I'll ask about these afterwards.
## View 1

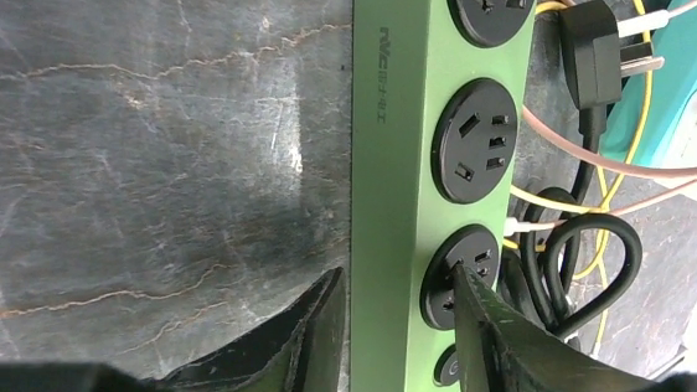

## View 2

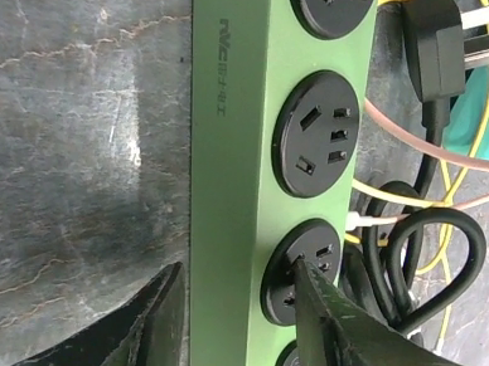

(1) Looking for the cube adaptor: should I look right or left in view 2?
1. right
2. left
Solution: 1.
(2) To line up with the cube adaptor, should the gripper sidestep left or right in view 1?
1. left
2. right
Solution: 2.
